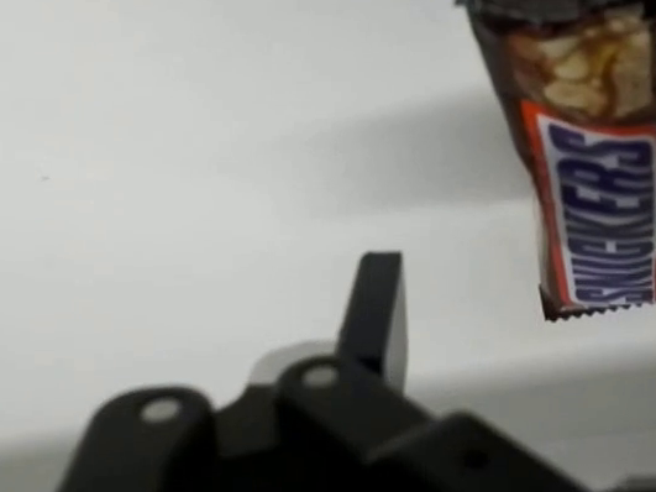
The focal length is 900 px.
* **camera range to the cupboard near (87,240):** 23.6 centimeters.
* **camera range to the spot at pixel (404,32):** 16.1 centimeters.
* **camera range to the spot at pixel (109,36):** 16.8 centimeters.
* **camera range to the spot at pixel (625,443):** 35.0 centimeters.
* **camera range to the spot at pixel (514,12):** 13.4 centimeters.
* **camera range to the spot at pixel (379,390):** 11.2 centimeters.
